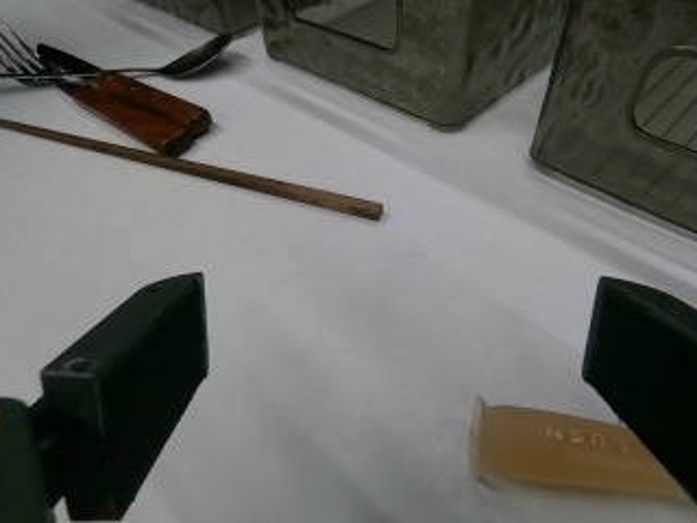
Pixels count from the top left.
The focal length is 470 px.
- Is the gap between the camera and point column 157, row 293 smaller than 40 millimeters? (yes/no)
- no
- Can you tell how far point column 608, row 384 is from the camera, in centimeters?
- About 8.8 centimeters from the camera.
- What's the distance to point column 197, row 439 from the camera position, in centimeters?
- Looks like 13.9 centimeters.
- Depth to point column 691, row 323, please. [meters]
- 0.073 meters or so.
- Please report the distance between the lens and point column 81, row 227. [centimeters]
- Close to 20.6 centimeters.
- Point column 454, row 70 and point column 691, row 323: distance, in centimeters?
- 16.9 centimeters or so.
